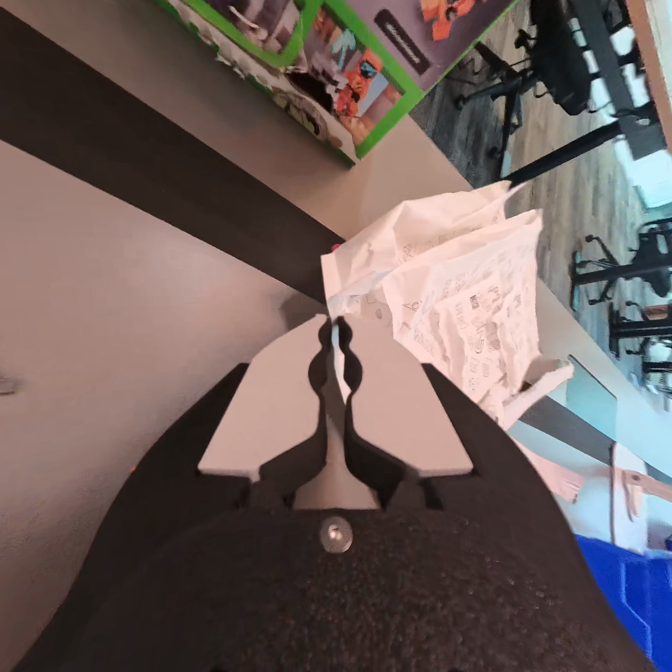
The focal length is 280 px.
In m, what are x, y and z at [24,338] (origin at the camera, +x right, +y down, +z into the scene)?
(-0.111, 0.001, 0.100)

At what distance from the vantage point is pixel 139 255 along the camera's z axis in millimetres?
122

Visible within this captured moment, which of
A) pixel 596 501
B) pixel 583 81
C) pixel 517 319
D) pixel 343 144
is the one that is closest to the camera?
pixel 343 144

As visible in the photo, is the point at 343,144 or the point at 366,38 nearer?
the point at 366,38

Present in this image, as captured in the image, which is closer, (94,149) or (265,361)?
(265,361)

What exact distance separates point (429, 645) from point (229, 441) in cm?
5.3

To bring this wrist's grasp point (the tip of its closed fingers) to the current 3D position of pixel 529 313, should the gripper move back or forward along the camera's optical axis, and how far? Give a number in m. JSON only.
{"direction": "forward", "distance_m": 0.144}

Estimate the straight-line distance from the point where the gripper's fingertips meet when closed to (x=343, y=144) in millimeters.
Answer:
115

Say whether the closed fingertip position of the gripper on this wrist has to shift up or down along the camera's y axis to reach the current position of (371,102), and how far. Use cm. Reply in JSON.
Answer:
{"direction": "up", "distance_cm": 12.0}

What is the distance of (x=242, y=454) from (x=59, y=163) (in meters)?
0.135

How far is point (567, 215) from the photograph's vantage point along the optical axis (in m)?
2.483

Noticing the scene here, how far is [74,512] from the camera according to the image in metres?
0.103

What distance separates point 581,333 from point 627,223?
4870 millimetres

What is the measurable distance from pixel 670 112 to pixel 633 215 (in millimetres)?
4214

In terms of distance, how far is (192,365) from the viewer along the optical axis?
0.425 feet

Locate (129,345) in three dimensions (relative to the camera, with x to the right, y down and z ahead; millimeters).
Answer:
(-86, 4, 117)

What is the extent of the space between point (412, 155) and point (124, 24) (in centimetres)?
19.2

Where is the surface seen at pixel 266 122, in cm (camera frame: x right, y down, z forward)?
(-4.0, -12.2, 16.2)

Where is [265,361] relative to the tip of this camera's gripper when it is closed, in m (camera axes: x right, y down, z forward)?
(-0.024, 0.017, -0.048)

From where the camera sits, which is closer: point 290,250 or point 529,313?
point 290,250

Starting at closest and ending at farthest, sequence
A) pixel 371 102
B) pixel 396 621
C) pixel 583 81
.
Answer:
pixel 396 621 < pixel 371 102 < pixel 583 81

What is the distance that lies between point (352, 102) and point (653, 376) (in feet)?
17.326

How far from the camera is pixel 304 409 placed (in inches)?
3.08

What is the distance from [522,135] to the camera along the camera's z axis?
2091 mm

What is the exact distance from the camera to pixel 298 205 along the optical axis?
0.169 meters

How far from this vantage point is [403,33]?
126 millimetres

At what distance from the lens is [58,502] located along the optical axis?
0.332ft
